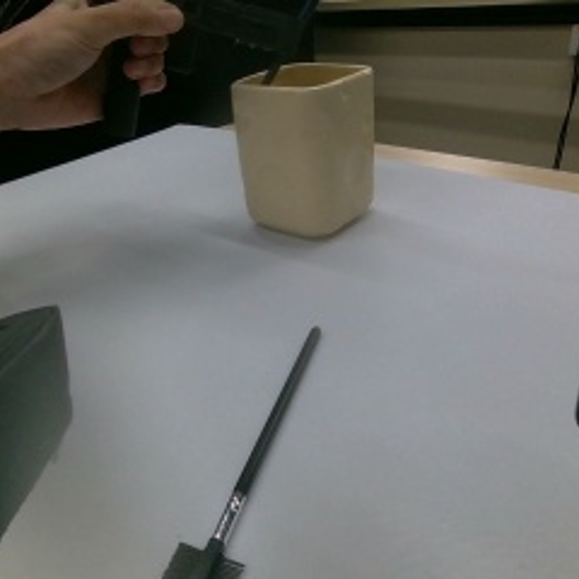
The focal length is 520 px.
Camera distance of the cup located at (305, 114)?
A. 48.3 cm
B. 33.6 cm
B
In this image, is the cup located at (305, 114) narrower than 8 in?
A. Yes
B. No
A
